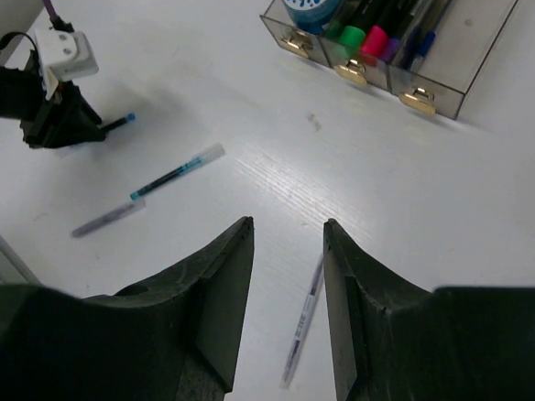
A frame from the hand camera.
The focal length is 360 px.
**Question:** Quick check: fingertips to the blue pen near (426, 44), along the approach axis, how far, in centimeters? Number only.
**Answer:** 29.3

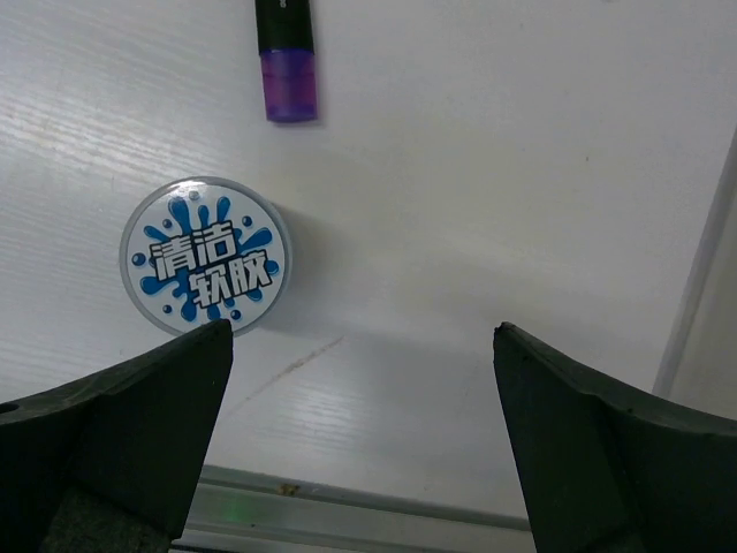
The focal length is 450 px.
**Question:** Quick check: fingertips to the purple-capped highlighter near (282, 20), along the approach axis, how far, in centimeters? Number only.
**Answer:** 15.5

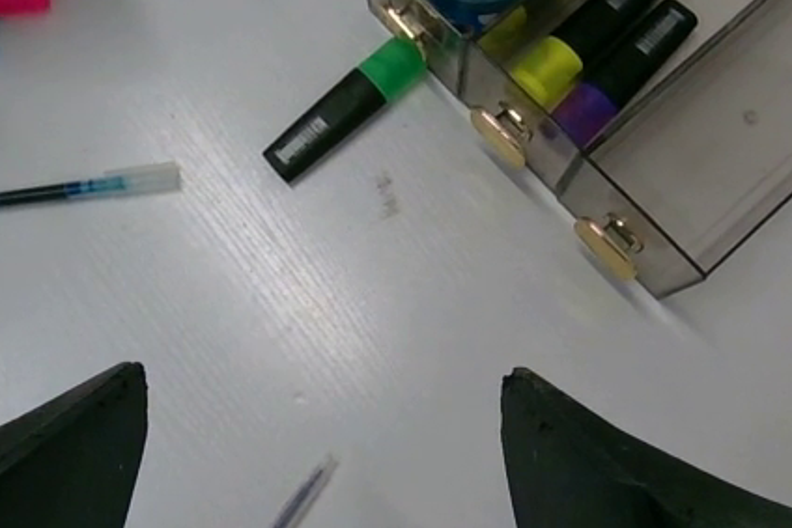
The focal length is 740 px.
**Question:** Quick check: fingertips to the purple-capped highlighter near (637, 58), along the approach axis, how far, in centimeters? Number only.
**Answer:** 27.0

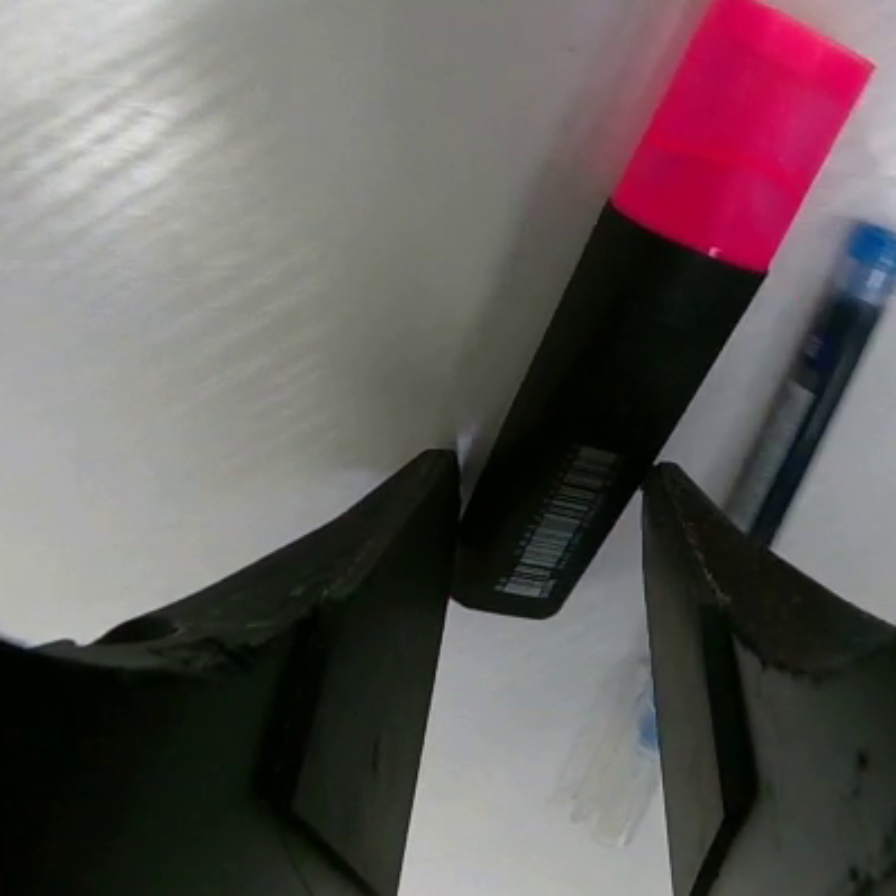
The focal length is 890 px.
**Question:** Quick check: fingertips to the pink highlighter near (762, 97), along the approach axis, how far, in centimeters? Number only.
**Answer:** 1.9

